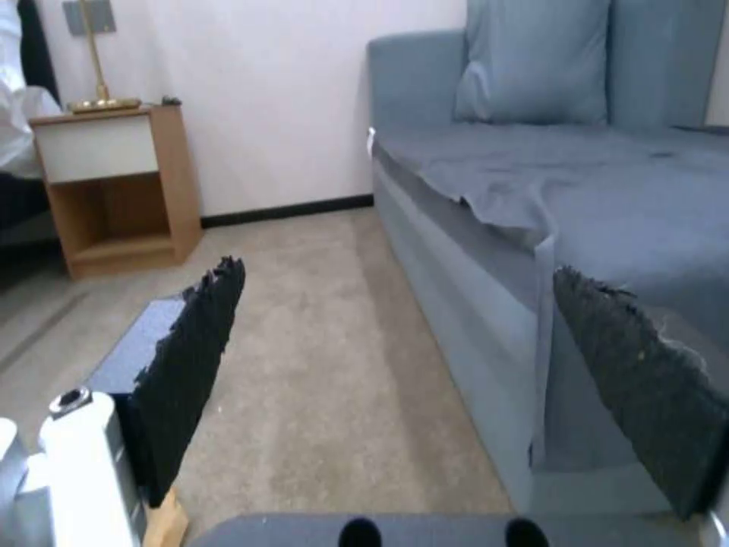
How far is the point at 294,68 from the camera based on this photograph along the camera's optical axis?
5.469 feet

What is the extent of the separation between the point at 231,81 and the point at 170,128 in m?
0.337

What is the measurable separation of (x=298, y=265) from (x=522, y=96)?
885 mm

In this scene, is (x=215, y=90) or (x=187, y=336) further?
(x=215, y=90)

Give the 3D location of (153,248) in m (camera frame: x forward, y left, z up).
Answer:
(1.388, 0.809, 0.077)

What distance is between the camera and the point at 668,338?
0.274 ft

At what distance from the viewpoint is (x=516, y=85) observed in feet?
4.067

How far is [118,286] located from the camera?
1.296m

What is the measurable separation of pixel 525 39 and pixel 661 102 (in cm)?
41.3

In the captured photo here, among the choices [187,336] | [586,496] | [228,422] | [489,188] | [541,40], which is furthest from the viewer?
[541,40]

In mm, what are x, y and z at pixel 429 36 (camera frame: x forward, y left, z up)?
(1557, -267, 760)

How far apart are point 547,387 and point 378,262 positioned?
0.961 metres

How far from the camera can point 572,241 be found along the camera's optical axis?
0.367m

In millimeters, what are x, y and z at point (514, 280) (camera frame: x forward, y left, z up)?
(429, -173, -5)

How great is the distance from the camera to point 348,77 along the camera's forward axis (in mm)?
1703

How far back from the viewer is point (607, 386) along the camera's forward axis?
3.98 inches

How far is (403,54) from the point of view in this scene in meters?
1.576

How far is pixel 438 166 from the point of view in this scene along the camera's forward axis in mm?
751

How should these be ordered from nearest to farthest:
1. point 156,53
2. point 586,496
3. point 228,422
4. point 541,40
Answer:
1. point 586,496
2. point 228,422
3. point 541,40
4. point 156,53

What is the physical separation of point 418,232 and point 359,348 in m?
0.252

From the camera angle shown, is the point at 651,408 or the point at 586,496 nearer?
the point at 651,408

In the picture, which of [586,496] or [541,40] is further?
[541,40]

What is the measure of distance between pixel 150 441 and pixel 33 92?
1.883m
